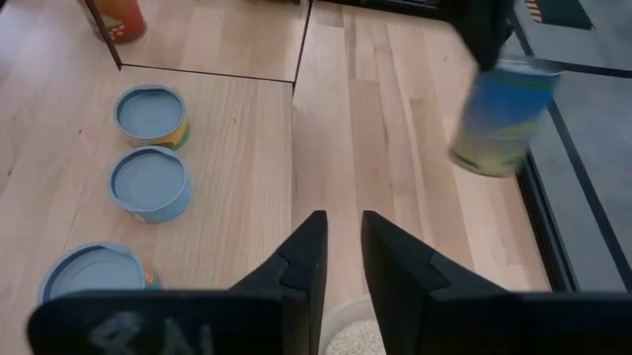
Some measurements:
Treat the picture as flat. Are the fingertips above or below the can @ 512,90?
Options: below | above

below

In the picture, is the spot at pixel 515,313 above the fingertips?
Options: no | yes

no

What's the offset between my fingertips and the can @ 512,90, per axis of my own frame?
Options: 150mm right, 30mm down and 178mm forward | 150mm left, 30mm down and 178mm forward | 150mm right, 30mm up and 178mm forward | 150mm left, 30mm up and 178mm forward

150mm right, 30mm up and 178mm forward

